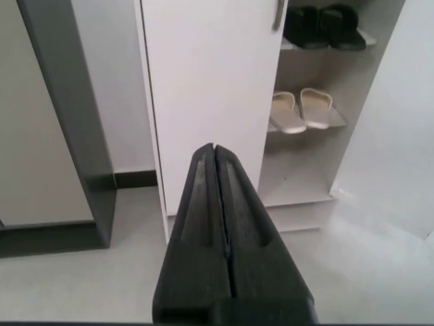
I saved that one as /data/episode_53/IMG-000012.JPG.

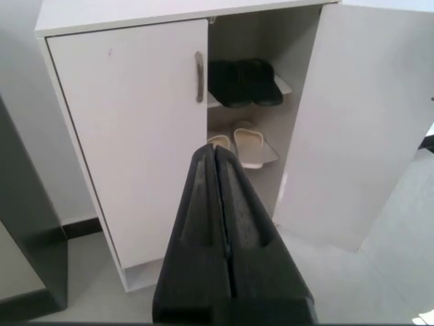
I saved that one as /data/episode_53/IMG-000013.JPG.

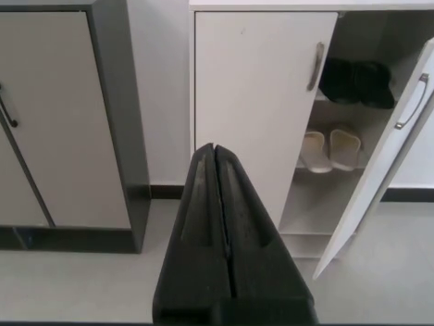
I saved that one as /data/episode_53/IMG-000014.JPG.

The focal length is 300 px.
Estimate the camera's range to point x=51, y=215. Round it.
About 97 centimeters
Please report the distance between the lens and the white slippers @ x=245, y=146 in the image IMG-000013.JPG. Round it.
About 96 centimeters
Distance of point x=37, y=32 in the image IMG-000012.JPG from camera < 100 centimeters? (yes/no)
Yes
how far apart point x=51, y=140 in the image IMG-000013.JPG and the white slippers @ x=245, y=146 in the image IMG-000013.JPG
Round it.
About 59 centimeters
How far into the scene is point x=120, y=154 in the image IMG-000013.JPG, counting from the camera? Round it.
About 64 centimeters
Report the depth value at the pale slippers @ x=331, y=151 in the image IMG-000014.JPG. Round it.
About 99 centimeters
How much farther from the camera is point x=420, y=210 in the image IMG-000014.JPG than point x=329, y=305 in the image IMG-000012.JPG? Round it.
45 centimeters
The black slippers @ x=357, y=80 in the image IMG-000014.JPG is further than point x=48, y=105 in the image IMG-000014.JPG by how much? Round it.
About 14 centimeters
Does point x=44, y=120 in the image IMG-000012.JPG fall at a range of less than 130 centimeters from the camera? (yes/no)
Yes
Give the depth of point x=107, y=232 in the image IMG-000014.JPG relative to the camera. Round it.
About 110 centimeters
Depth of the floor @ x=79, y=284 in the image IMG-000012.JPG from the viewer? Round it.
About 91 centimeters
